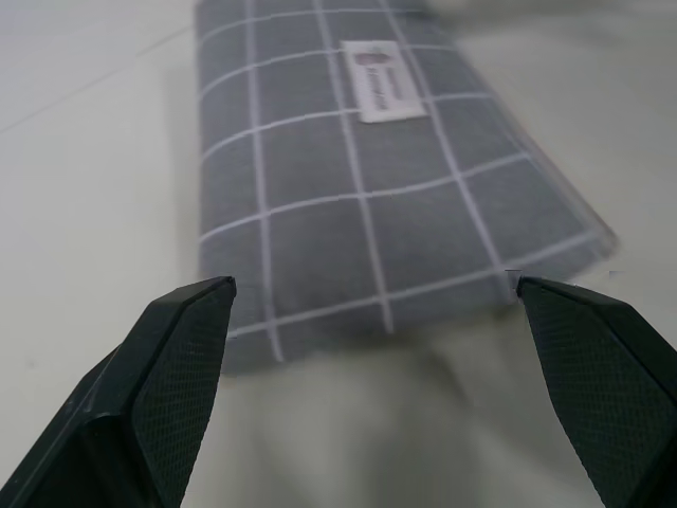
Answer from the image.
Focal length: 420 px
Relative to the camera, the grid pouch at (361, 202) sits at a depth of 13 cm.
The straight-line distance between the grid pouch at (361, 202) and the smooth white sewn label at (380, 79) is 6 cm.
In the real scene, the point at (441, 436) and the point at (197, 449) are separated by 6 cm, point to point.
Measured from the camera, the smooth white sewn label at (380, 79) is 16 cm away.
Seen from the camera, the point at (441, 436) lies at a depth of 11 cm.
The point at (197, 449) appears at a camera distance of 8 cm.
distance from the point at (250, 248) to the point at (425, 193) is roughly 6 cm
